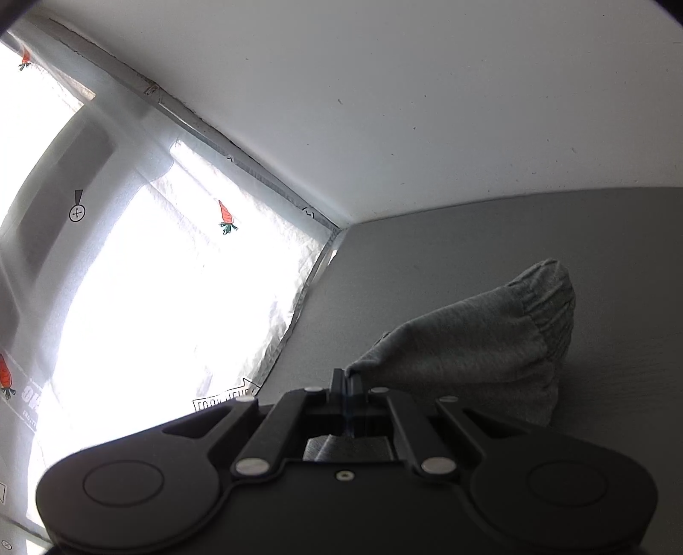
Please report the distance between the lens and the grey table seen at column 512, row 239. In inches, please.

Approx. 12.4 in.

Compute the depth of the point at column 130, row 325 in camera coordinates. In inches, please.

Approx. 15.9 in.

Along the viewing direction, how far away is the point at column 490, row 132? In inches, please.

Approx. 10.8 in.

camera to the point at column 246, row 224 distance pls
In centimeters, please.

Approx. 51.0 cm.

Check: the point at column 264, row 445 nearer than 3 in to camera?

Yes.

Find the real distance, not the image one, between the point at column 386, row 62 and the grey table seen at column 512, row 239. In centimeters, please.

Approx. 22.8 cm.

